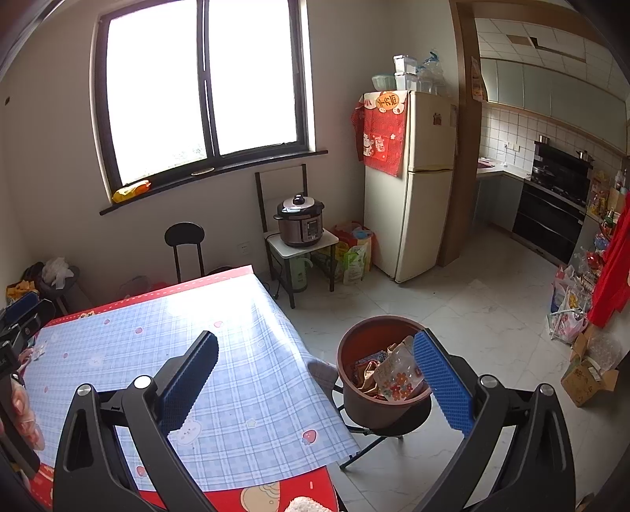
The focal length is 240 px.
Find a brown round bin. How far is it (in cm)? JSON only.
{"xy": [373, 334], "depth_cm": 61.3}
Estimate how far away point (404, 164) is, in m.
1.33
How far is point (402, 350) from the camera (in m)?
0.51
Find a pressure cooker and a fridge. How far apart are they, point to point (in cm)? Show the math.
Pressure cooker: pixel (298, 216), depth ≈ 133.9 cm
Fridge: pixel (408, 205), depth ≈ 142.5 cm
Gap across the image ≈ 68.8 cm
Depth gap = 142.5 − 133.9 = 8.6 cm
Straight-line distance = √(gap across the image² + depth gap²) = √(68.8² + 8.6²) = 69.3 cm
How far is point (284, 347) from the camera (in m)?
0.48
